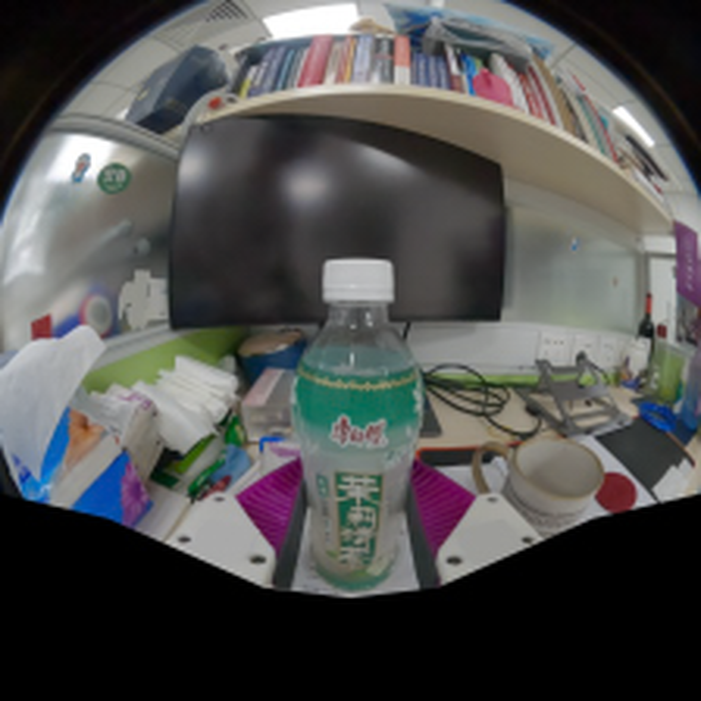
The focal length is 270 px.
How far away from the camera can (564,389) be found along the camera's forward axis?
0.392 meters

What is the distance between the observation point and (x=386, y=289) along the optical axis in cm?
10.5

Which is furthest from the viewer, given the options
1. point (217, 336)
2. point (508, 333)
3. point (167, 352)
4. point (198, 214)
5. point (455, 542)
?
point (508, 333)

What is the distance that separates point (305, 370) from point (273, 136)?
0.376 metres

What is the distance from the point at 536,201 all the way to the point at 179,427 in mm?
754

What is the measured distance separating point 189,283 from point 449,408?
455 millimetres

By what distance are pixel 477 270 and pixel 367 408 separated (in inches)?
16.46

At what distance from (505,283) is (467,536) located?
0.564 m

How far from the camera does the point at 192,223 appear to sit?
297 mm

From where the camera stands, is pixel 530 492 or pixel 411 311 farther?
pixel 411 311

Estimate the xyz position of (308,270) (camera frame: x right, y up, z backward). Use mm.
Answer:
(-59, 108, -360)

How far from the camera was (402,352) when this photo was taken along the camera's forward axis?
0.349 ft

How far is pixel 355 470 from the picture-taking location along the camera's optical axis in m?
0.102

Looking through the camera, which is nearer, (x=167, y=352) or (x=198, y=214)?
(x=198, y=214)

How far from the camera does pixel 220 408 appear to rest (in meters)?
0.288

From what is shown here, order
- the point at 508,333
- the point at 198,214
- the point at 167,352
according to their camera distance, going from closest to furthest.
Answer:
1. the point at 198,214
2. the point at 167,352
3. the point at 508,333

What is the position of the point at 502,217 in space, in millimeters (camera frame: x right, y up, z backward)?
(278, 244, -406)

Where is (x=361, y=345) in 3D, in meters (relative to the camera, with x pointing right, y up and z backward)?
(0.004, 0.001, -0.101)

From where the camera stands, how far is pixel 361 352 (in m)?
0.100

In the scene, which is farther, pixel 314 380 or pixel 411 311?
pixel 411 311

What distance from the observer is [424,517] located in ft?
0.309

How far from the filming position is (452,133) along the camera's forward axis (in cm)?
31.3

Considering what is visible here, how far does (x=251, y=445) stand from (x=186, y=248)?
279 mm
